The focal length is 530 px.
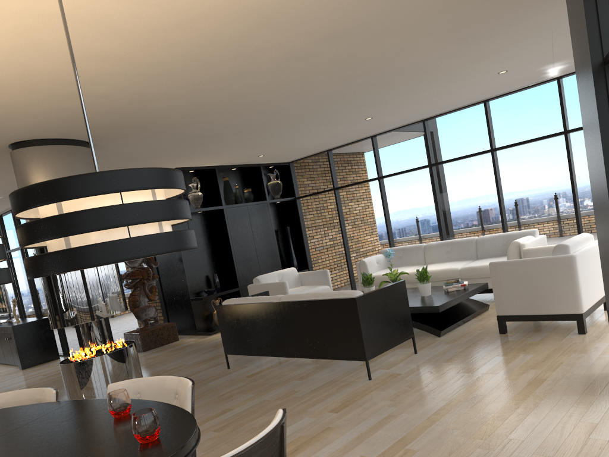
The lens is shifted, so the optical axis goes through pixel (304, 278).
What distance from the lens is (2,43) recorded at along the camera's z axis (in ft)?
9.61

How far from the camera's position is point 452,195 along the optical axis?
808cm

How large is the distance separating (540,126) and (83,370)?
252 inches

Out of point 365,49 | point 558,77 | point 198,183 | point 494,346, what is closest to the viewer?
point 365,49

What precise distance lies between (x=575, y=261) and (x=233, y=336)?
352 cm

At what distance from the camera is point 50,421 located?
93.9 inches

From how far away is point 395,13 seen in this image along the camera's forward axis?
141 inches

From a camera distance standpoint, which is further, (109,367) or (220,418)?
(109,367)

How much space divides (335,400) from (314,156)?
6352mm

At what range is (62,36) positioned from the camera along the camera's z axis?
117 inches

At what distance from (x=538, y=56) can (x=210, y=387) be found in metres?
4.85

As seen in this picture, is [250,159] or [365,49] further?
[250,159]

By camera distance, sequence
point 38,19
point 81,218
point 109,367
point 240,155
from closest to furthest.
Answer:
point 81,218, point 38,19, point 109,367, point 240,155

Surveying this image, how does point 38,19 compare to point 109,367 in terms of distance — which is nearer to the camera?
point 38,19

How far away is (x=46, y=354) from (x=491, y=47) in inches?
318

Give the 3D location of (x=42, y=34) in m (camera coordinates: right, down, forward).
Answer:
(-1.46, -1.36, 2.92)

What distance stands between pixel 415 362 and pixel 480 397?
1.18 m

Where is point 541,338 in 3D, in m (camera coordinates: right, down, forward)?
(2.23, 0.56, 4.93)

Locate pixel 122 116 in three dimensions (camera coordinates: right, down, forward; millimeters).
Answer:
(-1674, -1496, 4836)

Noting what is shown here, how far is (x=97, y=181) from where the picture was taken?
1.47 metres

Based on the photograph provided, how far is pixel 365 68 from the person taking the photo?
4737mm

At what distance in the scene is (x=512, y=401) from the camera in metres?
3.59

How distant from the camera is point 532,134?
7.13 m
